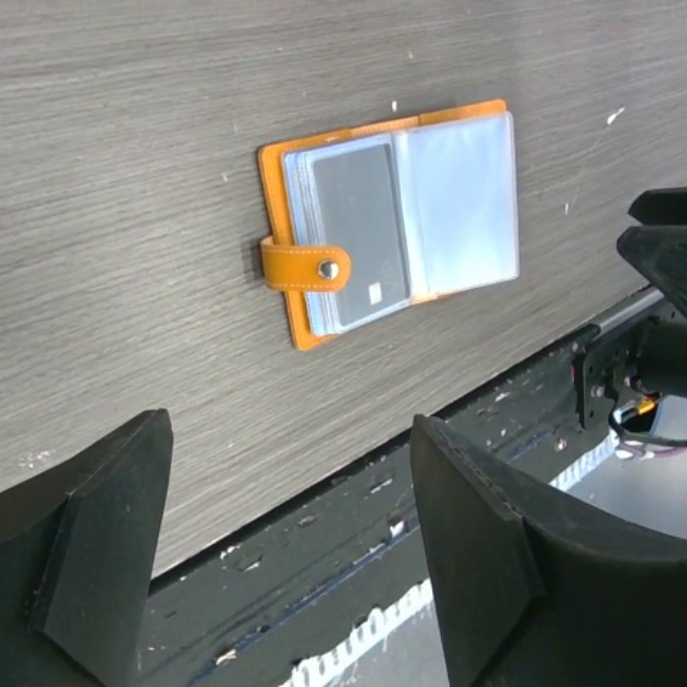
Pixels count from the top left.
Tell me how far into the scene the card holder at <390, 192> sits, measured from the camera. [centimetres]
32.9
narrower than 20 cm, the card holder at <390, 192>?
yes
